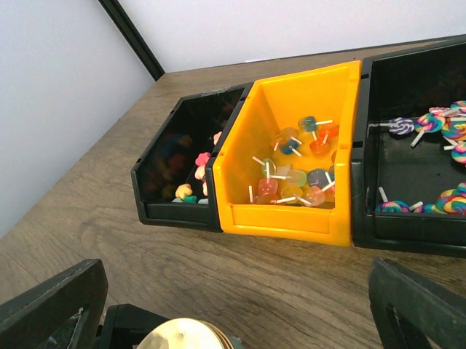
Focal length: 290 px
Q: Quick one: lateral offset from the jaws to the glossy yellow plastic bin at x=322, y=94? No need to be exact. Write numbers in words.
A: right: ten centimetres
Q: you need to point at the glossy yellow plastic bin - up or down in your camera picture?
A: up
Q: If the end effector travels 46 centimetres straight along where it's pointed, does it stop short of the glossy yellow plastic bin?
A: no
